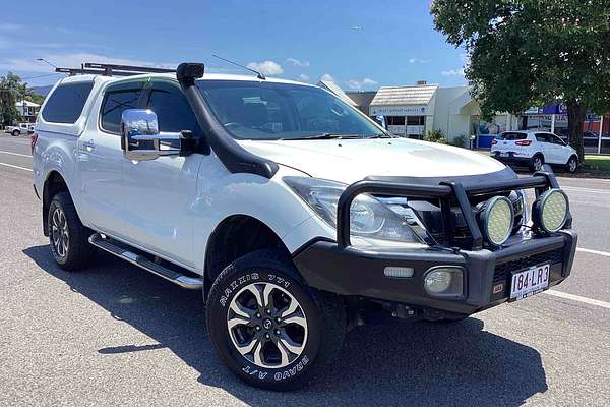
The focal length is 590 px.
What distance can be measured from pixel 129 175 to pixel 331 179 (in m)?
2.12

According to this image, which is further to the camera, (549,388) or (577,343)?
(577,343)

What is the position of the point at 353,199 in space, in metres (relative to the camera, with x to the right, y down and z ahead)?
(0.24, -0.02, 2.98)

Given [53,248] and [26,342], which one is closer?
[26,342]

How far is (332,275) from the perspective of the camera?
3029 millimetres

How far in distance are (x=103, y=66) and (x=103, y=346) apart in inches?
133

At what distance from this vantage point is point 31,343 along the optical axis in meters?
4.04

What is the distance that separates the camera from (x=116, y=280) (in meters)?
5.61

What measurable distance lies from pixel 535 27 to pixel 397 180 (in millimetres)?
20650

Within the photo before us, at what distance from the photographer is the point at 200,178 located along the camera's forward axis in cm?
384

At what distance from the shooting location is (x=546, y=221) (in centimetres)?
351

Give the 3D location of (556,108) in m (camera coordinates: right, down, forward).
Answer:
(16.01, -6.05, 37.38)

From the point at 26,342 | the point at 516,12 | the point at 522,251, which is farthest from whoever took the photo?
the point at 516,12

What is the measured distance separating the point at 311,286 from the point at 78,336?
201 centimetres

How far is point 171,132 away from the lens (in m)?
4.23

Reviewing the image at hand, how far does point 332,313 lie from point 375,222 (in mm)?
560

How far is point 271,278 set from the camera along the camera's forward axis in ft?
10.9

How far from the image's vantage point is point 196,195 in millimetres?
3869

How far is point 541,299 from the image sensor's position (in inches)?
206

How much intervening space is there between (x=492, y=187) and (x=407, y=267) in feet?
2.51

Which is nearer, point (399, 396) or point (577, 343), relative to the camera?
point (399, 396)

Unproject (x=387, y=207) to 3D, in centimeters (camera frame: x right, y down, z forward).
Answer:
(43, 2, 308)

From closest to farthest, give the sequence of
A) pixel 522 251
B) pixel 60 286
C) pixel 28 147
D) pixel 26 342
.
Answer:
pixel 522 251 → pixel 26 342 → pixel 60 286 → pixel 28 147
